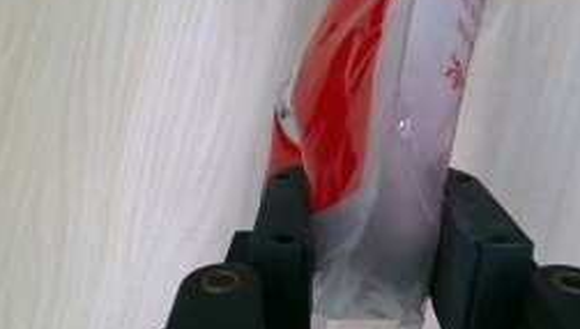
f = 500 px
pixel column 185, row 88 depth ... 14.2in
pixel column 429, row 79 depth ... 3.7in
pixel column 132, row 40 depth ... 14.7in
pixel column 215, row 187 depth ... 13.5in
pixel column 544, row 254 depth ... 11.7in
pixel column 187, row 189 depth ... 13.7in
